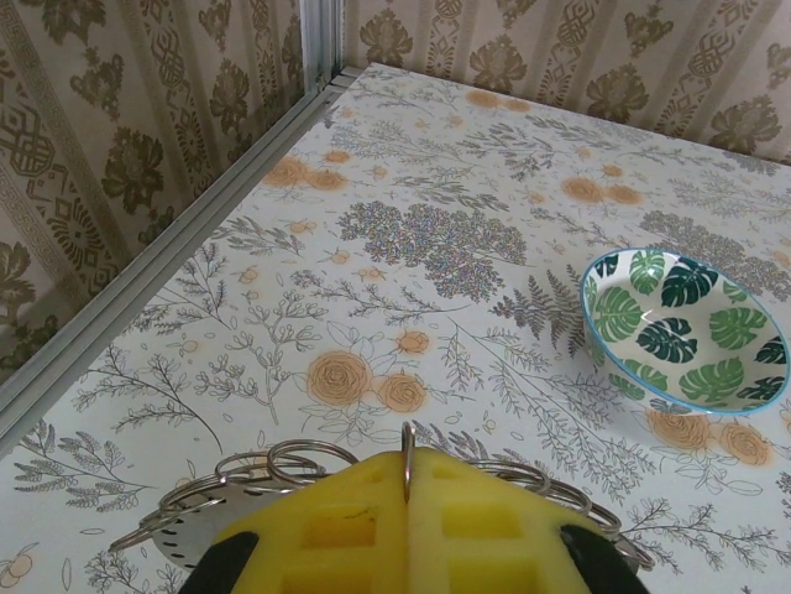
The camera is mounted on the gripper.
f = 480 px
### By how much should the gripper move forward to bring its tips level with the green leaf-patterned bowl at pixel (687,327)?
220 millimetres

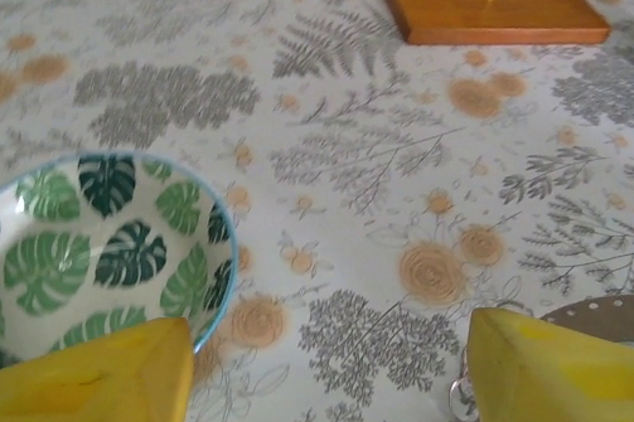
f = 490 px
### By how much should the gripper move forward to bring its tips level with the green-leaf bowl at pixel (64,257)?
135 millimetres

